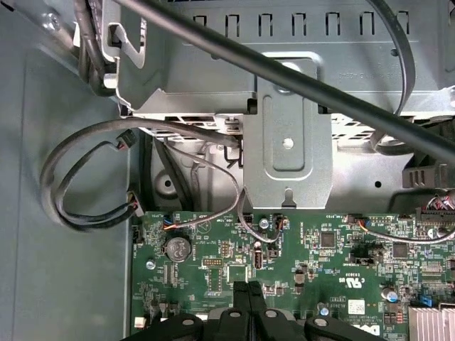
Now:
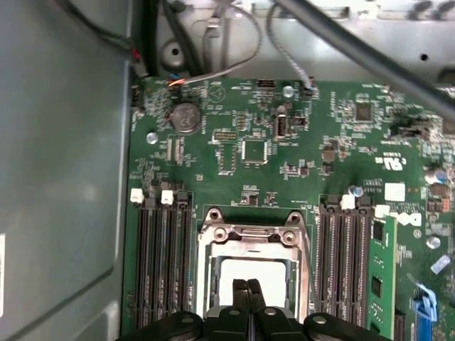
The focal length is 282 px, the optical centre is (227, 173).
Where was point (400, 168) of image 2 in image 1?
[360, 286]
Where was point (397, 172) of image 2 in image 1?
[357, 290]
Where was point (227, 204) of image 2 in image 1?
hidden
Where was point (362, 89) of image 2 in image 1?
[326, 219]
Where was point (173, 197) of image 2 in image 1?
hidden
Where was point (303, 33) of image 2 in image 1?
hidden
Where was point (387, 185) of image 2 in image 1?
[349, 301]
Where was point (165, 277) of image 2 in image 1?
out of view
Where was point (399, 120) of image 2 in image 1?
[358, 245]
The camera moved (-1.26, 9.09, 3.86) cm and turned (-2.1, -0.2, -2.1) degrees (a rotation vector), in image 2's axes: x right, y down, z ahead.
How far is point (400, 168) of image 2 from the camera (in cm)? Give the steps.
Match in image 1: (360, 286)
Lens distortion: small
Corrected for the turn = (360, 286) rotated by (2.1, 0.2, 2.1) degrees = (355, 279)
Parallax in y = 279 - 168 = 111 px
Pixels from centre = 279 - 173 = 106 px
Depth = (focal length * move down - pixels from centre * move ahead) / parallax = (282 * 9.09 - 106 * 3.86) / 111 = (2563.38 - 409.16) / 111 = 2154.22 / 111 = 19.4 cm
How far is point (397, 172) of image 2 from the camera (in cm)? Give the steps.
Match in image 1: (357, 290)
Lens distortion: small
Corrected for the turn = (357, 290) rotated by (2.1, 0.2, 2.1) degrees = (352, 283)
Parallax in y = 283 - 172 = 111 px
Pixels from centre = 283 - 173 = 110 px
Depth = (focal length * move down - pixels from centre * move ahead) / parallax = (282 * 9.09 - 110 * 3.86) / 111 = (2563.38 - 424.6) / 111 = 2138.78 / 111 = 19.3 cm
